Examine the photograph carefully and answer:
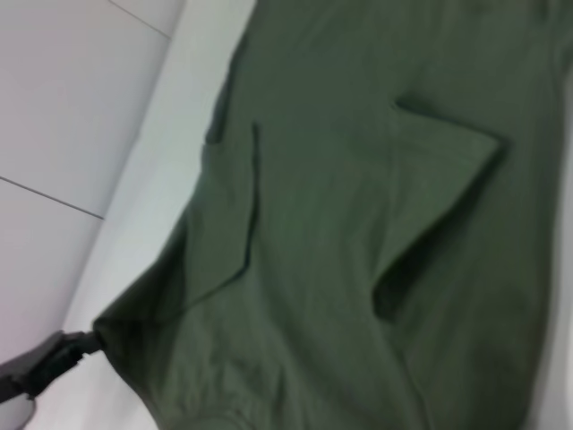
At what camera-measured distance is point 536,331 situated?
24.6 centimetres

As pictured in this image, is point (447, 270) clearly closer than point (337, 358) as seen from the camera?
Yes

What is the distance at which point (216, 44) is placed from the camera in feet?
2.67

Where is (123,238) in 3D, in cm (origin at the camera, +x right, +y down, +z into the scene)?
(-25.3, 3.1, 81.7)

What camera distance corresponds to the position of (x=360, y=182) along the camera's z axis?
0.38 meters

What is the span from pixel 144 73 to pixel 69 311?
18.41 inches

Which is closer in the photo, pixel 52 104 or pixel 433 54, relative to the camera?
pixel 433 54

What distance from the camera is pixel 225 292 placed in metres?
0.48

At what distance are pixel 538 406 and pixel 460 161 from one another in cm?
13.6

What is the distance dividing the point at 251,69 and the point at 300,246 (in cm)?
31.5

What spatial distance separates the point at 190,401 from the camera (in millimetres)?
457

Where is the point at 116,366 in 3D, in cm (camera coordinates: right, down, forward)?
(-18.2, 15.5, 57.0)

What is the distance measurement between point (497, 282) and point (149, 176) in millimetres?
652

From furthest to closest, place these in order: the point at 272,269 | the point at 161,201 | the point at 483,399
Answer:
the point at 161,201 > the point at 272,269 > the point at 483,399

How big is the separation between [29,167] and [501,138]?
2.760ft

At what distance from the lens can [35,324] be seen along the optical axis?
908 mm

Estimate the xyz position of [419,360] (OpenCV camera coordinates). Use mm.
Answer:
(66, 74, 282)

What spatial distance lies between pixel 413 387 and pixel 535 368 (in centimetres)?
6.4

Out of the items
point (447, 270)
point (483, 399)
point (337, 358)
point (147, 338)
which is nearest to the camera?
point (483, 399)

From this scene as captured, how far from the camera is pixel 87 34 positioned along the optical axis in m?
1.00

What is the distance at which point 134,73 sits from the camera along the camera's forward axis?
1.05m

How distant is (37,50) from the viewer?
947 millimetres

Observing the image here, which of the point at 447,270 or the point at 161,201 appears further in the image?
the point at 161,201
